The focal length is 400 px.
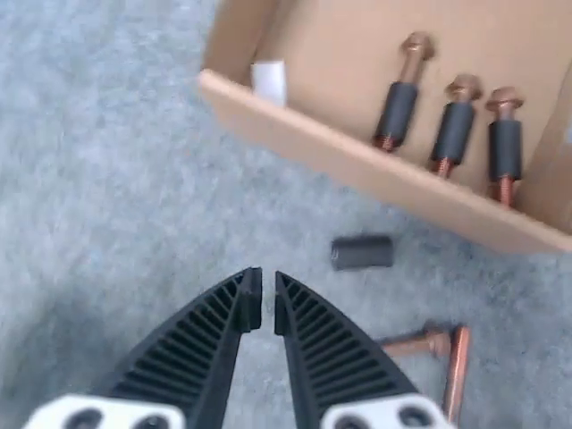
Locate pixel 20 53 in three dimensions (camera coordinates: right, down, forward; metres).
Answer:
(-0.168, -0.099, 0.246)

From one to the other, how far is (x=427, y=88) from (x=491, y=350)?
163 mm

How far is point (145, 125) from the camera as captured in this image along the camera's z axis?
244 millimetres

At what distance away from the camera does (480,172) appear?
0.810 feet

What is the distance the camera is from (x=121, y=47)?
249mm

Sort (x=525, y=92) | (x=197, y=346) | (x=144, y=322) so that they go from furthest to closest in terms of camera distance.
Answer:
(x=525, y=92) → (x=144, y=322) → (x=197, y=346)

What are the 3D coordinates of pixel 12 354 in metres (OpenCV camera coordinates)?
(-0.161, 0.080, 0.230)

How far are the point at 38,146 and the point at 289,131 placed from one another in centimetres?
15.8

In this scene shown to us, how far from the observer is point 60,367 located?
230 mm

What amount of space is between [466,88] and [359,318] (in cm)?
14.8

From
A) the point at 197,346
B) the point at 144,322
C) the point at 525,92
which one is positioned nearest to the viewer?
the point at 197,346

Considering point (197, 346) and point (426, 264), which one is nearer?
point (197, 346)

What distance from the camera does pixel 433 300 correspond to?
0.790 ft

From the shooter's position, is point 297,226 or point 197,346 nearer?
point 197,346

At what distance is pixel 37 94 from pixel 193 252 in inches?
5.30

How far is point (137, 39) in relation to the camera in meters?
0.250

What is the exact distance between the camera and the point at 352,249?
226 millimetres

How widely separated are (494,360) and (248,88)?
22.0 cm

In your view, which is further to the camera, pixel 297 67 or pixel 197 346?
pixel 297 67

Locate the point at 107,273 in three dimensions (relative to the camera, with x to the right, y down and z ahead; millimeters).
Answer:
(-108, 34, 235)

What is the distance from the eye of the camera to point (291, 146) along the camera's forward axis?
0.696 feet

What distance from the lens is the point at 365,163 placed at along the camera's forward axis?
18.3 cm

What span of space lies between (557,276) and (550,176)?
6.5cm
